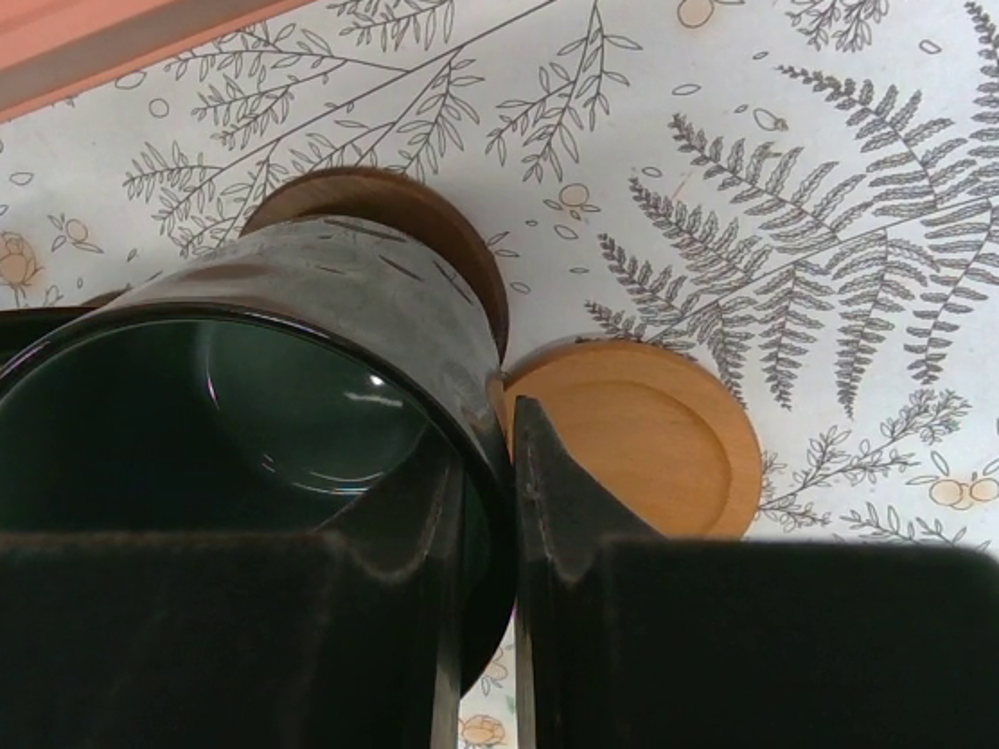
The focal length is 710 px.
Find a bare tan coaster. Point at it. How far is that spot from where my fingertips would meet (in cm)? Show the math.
Where the fingertips would meet: pixel (493, 416), depth ≈ 14.9 cm
Bare tan coaster: pixel (644, 435), depth ≈ 21.6 cm
Ahead = object depth − fingertip depth = 21.6 − 14.9 = 6.7 cm
Right of the fingertips ≈ 4.5 cm
Down from the fingertips ≈ 1.5 cm
Total distance = √(ahead² + right² + down²) = √(6.7² + 4.5² + 1.5²) = 8.2 cm
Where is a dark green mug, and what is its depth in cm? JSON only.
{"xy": [230, 408], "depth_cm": 17.6}
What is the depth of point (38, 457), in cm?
12.4
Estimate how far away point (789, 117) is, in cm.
18.2
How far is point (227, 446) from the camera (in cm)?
17.5
